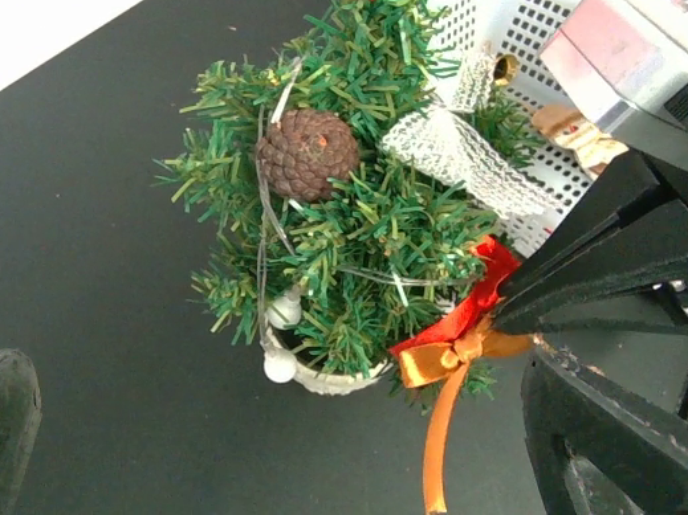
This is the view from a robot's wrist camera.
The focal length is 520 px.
Operator question: how far should I jog the arm left/right and up/down to center on the pine cone @ (306, 150)?
Right 0.3 inches and up 0.1 inches

Fingertips to the white bulb @ (280, 363), what's the distance?
a) 3.5 inches
b) 2.1 inches
c) 9.7 inches
d) 5.8 inches
d

Along the gripper's pointing direction, would the pine cone @ (306, 150) lie beyond a 2 inches advance?
a) No
b) Yes
b

